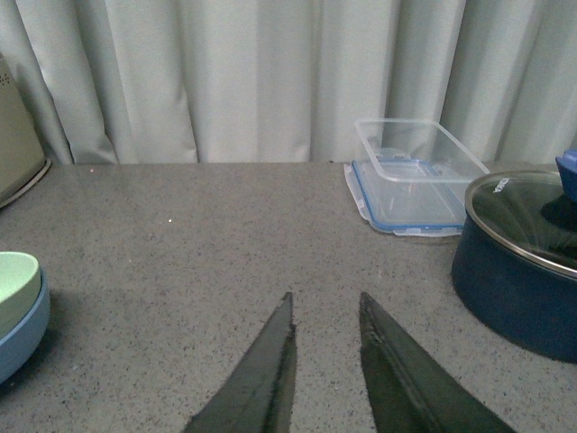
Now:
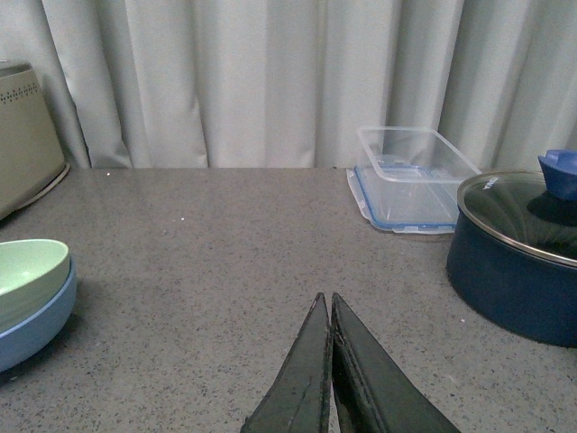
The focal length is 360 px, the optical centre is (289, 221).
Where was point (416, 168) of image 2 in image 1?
[416, 162]
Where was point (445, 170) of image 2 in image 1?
[448, 165]
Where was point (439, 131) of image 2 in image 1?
[441, 123]
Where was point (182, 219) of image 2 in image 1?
[169, 221]
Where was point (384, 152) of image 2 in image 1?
[383, 146]
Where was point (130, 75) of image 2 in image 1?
[111, 64]
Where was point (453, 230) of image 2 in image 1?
[458, 233]
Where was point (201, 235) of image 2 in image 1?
[189, 239]
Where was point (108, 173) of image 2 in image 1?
[92, 170]
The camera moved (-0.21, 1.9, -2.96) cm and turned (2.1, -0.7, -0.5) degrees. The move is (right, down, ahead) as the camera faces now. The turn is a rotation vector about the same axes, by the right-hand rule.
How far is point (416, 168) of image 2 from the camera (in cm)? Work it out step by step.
Match in image 1: (416, 162)
Lens distortion: small
Without the rotation = (416, 162) rotated by (-2.1, 0.7, 0.5) degrees = (421, 176)
Parallax in y = 176 - 168 = 8 px, too small to triangulate
Depth by eye ≈ 64.7 cm
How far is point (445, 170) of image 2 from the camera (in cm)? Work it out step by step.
Match in image 1: (448, 165)
Lens distortion: small
Without the rotation = (448, 165) rotated by (-2.1, 0.7, 0.5) degrees = (453, 180)
Parallax in y = 180 - 170 = 10 px
Pixels from centre = 180 - 221 = -41 px
Depth = (focal length * move down - pixels from centre * move ahead) / parallax = (360 * 1.9 - (-41) * (-2.96)) / 10 = (684 - 121.36) / 10 = 562.64 / 10 = 56.3 cm
